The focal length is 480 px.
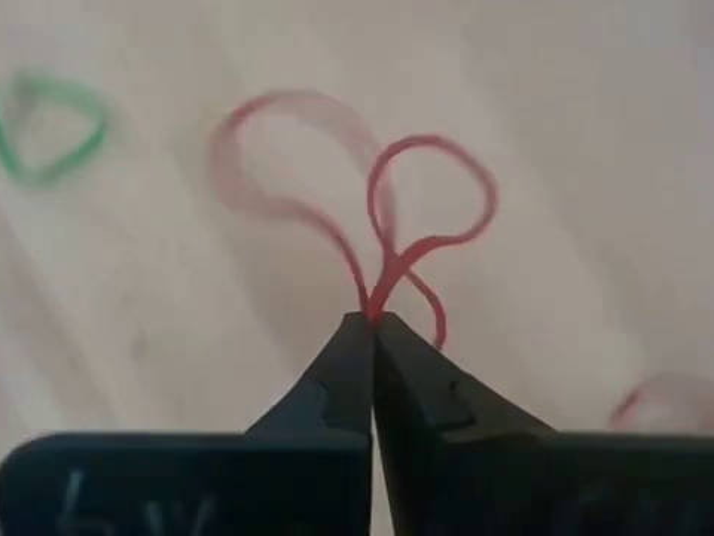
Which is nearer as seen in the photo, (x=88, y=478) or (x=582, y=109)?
(x=88, y=478)

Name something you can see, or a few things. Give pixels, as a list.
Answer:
- red band (414, 224)

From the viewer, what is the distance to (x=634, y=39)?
0.725 ft

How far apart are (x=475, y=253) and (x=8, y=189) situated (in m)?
0.234

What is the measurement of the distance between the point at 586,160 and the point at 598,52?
0.155ft

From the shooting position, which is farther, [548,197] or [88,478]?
[548,197]

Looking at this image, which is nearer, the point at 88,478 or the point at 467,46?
the point at 88,478

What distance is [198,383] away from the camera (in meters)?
0.231

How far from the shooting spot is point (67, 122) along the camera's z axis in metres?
0.228

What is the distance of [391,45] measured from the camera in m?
0.223

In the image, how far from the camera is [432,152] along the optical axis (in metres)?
0.225

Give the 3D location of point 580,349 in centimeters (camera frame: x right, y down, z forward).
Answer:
(10.0, 3.6, 22.6)

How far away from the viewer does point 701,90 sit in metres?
0.221

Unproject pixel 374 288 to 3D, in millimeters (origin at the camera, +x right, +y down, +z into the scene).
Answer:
(7, 9, 227)

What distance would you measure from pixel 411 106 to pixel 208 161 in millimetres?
99

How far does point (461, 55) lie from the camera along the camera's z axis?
22.3 centimetres

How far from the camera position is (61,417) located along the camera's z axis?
234 mm

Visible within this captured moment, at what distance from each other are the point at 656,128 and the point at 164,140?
22.5 centimetres
